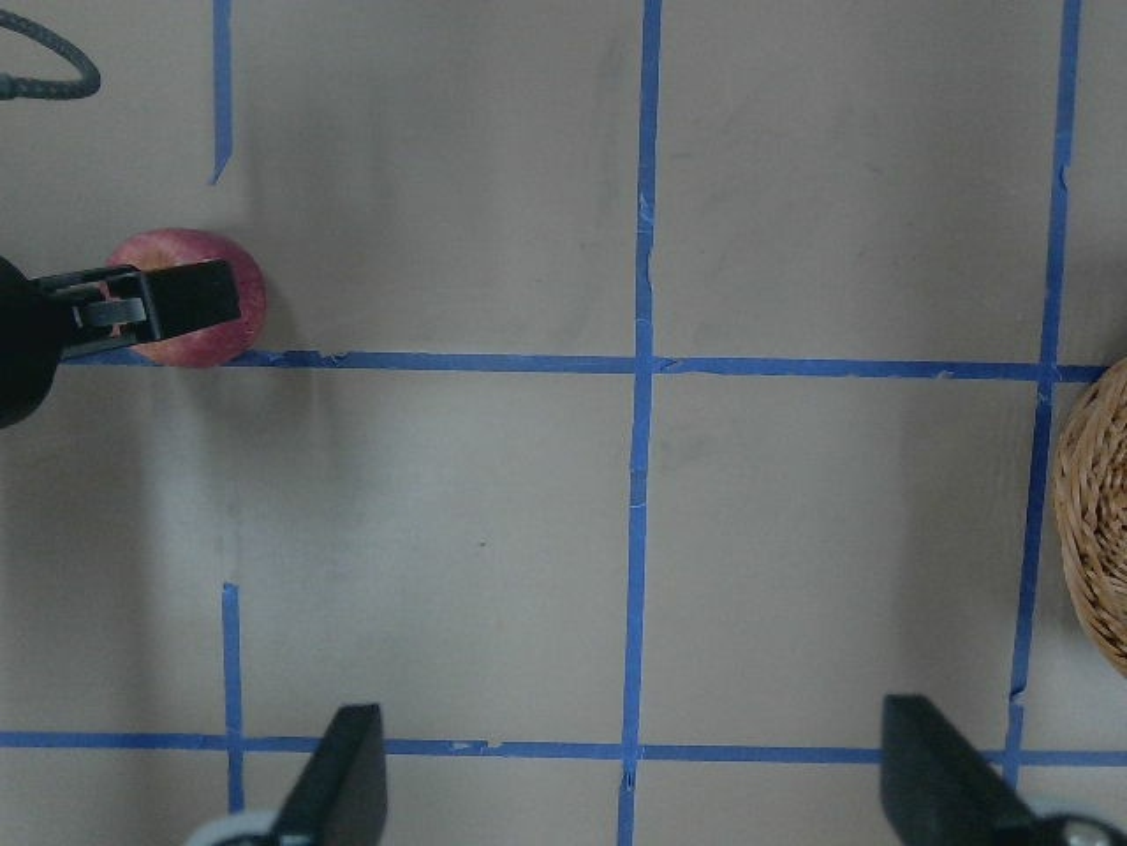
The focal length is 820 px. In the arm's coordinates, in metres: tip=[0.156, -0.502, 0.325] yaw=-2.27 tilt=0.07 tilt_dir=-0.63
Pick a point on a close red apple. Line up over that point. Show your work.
Close red apple: pixel (162, 247)
Spot straight below the gripper: (592, 495)
Offset right in the image ≈ -0.220 m
Offset up in the image ≈ 0.143 m
Image right, in the arm's axes = (cos(yaw), sin(yaw)) = (cos(-2.27), sin(-2.27)) = (-0.644, -0.765)
Image up, in the arm's axes = (-sin(yaw), cos(yaw)) = (0.765, -0.644)
Move = offset right * image right + offset up * image up = -0.220 * (-0.644, -0.765) + 0.143 * (0.765, -0.644) = (0.251, 0.076) m
Target = tip + move = (0.156, -0.502) + (0.251, 0.076) = (0.407, -0.426) m
Distance to move = sqrt(0.251^2 + 0.076^2) = 0.262 m
Lined up already (within 0.02 m)? 0.262 >= 0.02, so no
